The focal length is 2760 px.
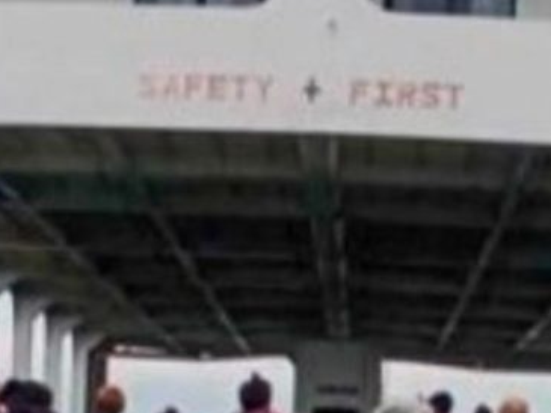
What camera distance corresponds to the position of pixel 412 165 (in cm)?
1970

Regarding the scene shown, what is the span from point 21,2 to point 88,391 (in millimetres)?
26442

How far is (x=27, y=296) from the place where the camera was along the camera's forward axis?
109 feet

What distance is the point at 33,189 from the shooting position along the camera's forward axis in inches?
862

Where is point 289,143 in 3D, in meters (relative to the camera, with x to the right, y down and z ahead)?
(0.09, -0.41, 18.23)

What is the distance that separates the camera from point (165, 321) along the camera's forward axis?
38913 mm

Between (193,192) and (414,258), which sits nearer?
(193,192)

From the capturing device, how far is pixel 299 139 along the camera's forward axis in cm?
1723

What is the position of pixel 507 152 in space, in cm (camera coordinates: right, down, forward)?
(153, -35, 1827)

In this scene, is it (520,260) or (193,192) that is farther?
(520,260)

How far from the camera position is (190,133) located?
17394 mm

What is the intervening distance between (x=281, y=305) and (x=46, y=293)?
114 inches

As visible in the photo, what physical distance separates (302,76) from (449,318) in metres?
19.3

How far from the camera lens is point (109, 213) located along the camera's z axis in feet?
77.8

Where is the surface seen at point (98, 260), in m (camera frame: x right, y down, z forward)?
(-1.82, 0.55, 28.52)

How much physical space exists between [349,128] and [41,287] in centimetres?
1655

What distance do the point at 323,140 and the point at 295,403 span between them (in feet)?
61.2

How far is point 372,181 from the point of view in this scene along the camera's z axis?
2050 cm

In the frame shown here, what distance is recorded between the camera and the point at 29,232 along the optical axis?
26030mm

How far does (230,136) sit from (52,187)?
14.9 ft
